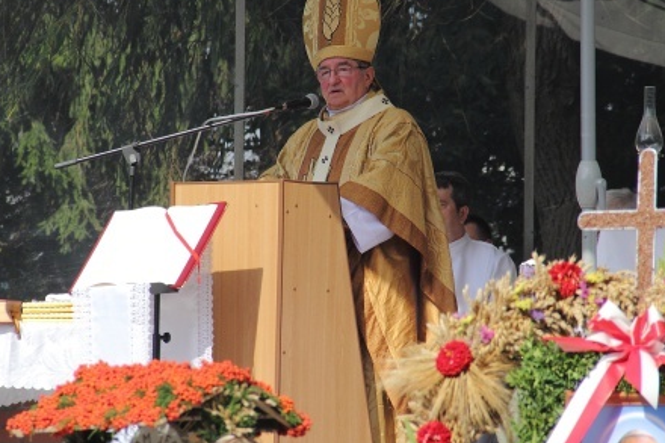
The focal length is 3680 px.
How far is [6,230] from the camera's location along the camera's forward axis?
70.6ft

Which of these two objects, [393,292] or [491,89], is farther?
[491,89]

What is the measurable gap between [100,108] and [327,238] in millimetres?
6941

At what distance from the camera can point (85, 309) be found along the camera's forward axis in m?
15.5

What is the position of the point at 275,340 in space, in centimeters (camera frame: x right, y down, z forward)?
(-22, 47, 1442)

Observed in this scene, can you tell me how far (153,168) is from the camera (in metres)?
21.4

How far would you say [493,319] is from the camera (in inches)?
422

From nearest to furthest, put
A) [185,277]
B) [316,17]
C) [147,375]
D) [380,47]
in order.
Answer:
[147,375] → [185,277] → [316,17] → [380,47]

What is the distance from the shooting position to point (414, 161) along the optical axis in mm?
16002

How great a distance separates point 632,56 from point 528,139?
0.78 metres

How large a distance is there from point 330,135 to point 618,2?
4863mm

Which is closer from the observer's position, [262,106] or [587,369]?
[587,369]

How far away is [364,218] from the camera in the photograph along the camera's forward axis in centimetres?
1545

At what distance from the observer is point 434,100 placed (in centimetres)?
2157

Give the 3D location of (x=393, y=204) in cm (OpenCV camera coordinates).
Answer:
(26, -7, 1552)

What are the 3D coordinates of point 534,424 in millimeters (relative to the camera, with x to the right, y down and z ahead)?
(577, 579, 10516)

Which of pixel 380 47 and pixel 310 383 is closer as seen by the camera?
pixel 310 383

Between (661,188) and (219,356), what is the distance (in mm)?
6975

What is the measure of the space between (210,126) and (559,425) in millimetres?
5972

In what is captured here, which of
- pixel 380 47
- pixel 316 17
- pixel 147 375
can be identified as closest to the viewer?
pixel 147 375

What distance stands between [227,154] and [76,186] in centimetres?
91

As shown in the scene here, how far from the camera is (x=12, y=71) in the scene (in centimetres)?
2160

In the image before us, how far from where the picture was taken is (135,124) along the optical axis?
21.6m
